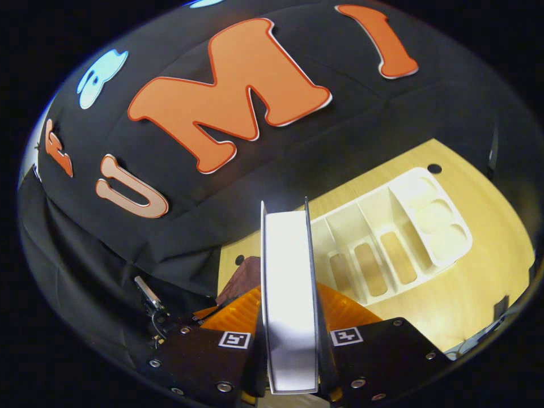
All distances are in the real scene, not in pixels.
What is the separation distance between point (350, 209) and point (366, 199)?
0.148 ft

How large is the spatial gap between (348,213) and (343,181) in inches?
9.04

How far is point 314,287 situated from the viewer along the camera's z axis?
0.351 feet

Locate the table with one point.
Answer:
(463, 295)

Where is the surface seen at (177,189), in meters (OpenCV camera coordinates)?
(-0.264, -0.047, 0.456)

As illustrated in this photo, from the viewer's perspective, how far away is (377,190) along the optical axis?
0.342 m

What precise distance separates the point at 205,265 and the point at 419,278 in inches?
34.91

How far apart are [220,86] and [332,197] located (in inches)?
21.88

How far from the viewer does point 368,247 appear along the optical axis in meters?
0.444

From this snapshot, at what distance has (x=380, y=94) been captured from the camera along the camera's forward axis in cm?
30.2

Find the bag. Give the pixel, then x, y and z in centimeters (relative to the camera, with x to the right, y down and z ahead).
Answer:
(242, 280), at (-9.7, 27.3, 52.2)

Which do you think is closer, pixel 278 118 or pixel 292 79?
pixel 292 79

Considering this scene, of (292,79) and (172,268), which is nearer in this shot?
(292,79)

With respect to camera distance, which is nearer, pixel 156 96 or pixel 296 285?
pixel 296 285

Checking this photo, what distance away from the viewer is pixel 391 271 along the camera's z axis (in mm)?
362

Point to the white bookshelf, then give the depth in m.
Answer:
(394, 238), 0.407 m

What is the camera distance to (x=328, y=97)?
30.8 cm

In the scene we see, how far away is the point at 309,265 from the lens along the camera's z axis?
119 mm

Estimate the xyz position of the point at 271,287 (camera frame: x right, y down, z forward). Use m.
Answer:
(-0.001, 0.065, 0.113)

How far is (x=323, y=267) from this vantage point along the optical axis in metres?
0.464
